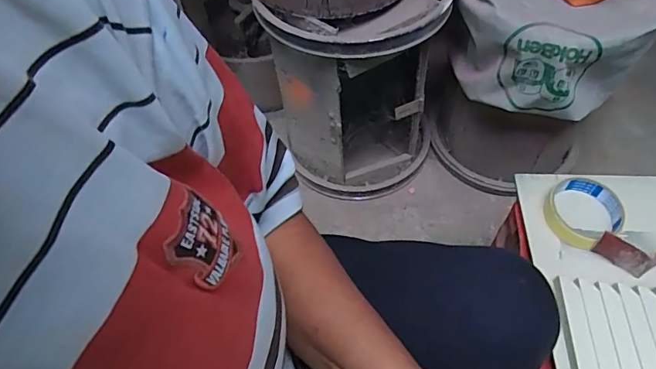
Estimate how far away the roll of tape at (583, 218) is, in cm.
53.9
